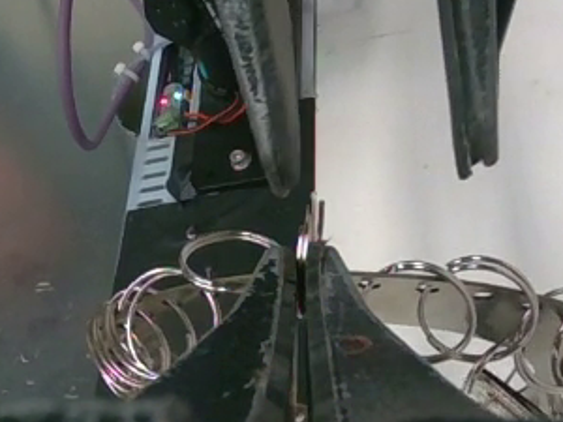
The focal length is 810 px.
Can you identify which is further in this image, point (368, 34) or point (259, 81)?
point (368, 34)

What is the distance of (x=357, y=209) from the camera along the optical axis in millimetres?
474

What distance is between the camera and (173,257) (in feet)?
1.634

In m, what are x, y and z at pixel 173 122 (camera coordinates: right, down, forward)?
(-0.074, -0.061, 0.558)

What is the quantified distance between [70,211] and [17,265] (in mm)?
48

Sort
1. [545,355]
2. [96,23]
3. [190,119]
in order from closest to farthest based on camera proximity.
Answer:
1. [545,355]
2. [190,119]
3. [96,23]

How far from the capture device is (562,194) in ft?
1.427

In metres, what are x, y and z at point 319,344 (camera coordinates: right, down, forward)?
(0.005, 0.016, 0.099)

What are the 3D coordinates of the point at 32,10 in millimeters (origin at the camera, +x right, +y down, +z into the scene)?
(-210, -170, 684)

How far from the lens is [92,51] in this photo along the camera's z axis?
63.0cm

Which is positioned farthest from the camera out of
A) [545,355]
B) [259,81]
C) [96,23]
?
[96,23]

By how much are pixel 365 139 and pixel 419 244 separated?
0.085m

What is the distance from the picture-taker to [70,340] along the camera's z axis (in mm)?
491

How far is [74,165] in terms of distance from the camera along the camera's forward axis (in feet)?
1.867

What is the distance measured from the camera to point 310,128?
1.699 feet

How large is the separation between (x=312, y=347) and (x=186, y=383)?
19mm

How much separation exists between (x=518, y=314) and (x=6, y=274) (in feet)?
1.145

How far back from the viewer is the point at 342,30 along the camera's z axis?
21.84 inches

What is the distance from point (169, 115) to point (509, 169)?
0.777 ft

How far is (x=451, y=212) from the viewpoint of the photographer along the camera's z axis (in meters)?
0.451

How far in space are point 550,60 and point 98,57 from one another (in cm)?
33.7

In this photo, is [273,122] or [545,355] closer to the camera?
[273,122]
